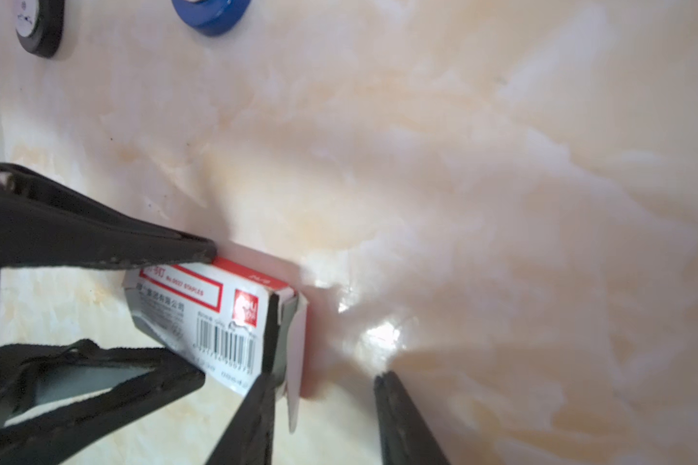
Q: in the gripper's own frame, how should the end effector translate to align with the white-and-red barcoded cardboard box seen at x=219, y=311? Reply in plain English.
The horizontal and vertical correction to target the white-and-red barcoded cardboard box is 3.4 cm to the left and 0.8 cm up.

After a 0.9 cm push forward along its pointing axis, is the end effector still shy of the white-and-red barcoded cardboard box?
Yes

